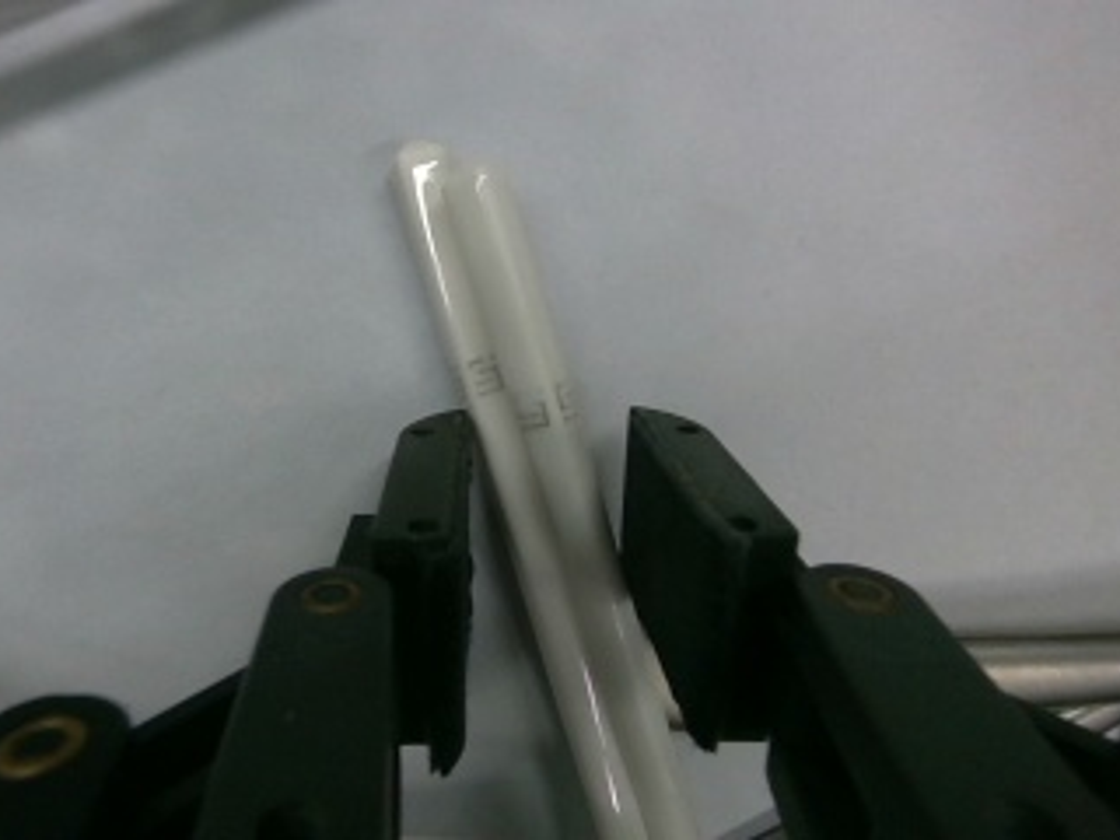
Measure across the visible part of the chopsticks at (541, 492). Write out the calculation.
True span ~ 1.2 cm
Edge pixels: (503, 505), (593, 477)
Apparent span = sqrt((593 - 503)**2 + (505 - 477)**2) = 94 px
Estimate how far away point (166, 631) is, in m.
0.104
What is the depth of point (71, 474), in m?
0.102
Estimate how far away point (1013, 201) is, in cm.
12.2
